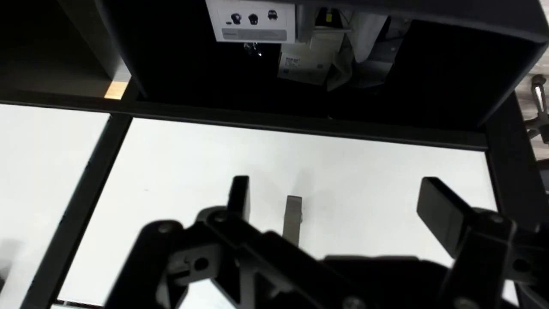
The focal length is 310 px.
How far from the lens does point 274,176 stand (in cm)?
27.7

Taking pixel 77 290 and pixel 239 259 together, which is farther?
pixel 77 290

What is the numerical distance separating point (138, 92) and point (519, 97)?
2425mm

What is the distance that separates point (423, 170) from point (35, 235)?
0.329 meters

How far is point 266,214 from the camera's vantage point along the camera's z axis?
0.852 feet

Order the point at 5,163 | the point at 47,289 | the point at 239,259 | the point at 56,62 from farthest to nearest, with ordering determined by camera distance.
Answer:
the point at 56,62
the point at 5,163
the point at 47,289
the point at 239,259

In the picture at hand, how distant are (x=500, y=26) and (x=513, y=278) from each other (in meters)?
0.171

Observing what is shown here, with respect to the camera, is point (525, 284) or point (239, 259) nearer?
point (239, 259)

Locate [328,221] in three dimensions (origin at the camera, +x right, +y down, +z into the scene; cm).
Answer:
(4.3, 5.4, 25.6)

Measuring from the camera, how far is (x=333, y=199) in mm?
265

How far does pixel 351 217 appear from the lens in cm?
25.8

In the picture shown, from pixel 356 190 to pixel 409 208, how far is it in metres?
0.044

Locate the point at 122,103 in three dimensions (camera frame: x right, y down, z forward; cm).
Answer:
(-15.6, -5.3, 31.8)

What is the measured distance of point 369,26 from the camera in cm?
42.4

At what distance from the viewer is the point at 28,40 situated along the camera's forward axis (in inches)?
23.33

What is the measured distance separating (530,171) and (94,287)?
1.191ft

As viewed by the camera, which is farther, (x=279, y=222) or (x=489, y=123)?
(x=489, y=123)

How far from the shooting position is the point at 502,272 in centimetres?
8.3

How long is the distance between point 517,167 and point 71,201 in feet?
1.255

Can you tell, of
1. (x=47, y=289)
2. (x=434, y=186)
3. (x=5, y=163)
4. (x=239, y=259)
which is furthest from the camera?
(x=5, y=163)

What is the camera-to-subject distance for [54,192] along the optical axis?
0.273 meters

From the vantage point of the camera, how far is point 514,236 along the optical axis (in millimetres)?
110

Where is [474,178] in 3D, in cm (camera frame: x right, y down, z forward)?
(17.1, 2.0, 27.2)
